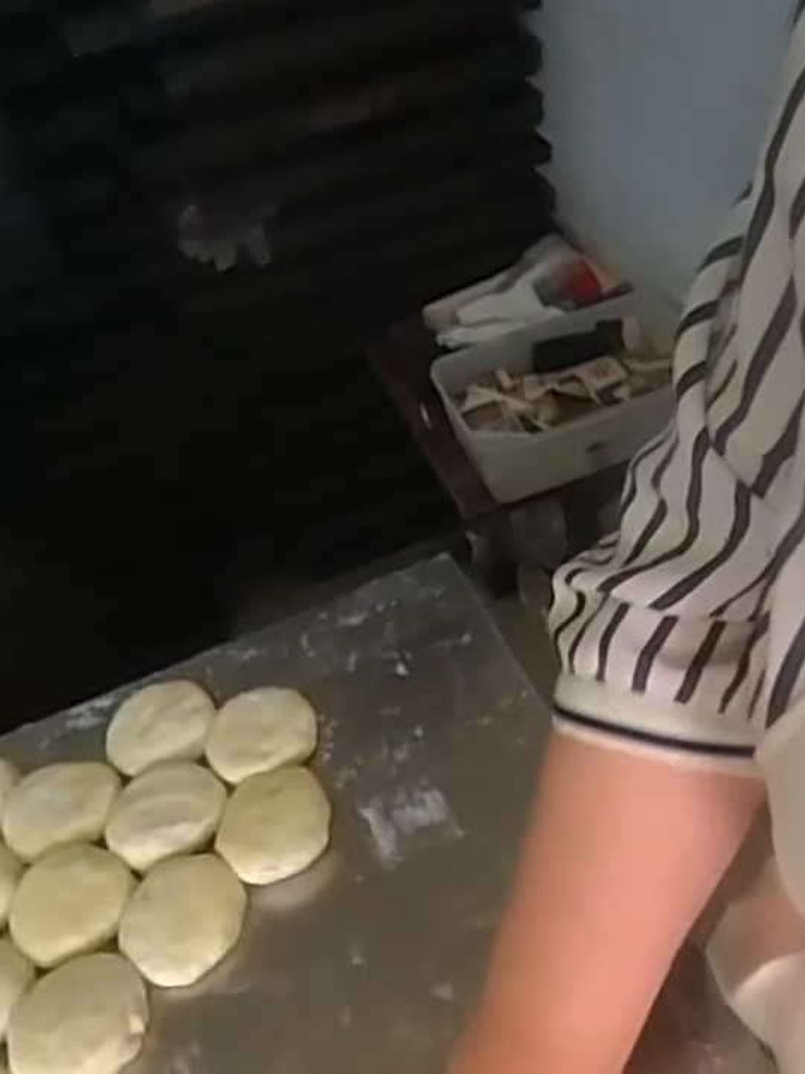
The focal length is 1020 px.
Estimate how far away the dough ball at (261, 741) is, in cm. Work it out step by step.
Edge pixels: (205, 737), (317, 737)
Actual size ≈ 6.1 cm
Apparent size = 317 - 205 = 112 px
Distance = focal length × actual size / apparent size = 1020 × 6.1 / 112 = 55.6 cm
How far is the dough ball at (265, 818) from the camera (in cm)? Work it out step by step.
Edge pixels: (272, 769), (272, 884)
Actual size ≈ 5.8 cm
Apparent size = 884 - 769 = 115 px
Distance = focal length × actual size / apparent size = 1020 × 5.8 / 115 = 51.4 cm
